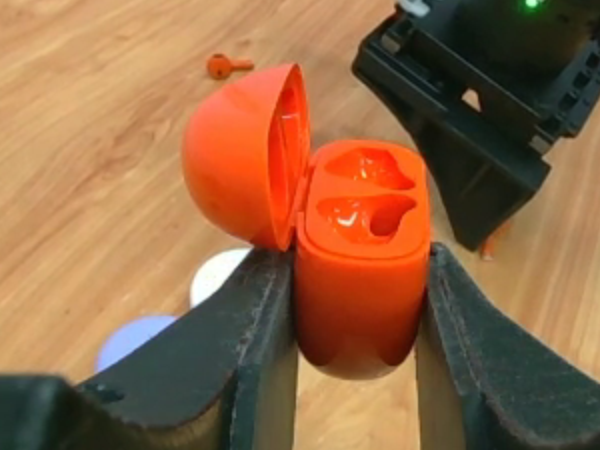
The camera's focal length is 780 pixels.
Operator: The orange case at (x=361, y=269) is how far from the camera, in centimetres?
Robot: About 11.0 centimetres.
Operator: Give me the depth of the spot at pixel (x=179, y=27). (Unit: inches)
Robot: About 21.8 inches from the camera.
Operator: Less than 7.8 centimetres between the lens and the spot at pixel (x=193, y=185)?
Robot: No.
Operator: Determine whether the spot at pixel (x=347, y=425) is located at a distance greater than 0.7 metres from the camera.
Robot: No.
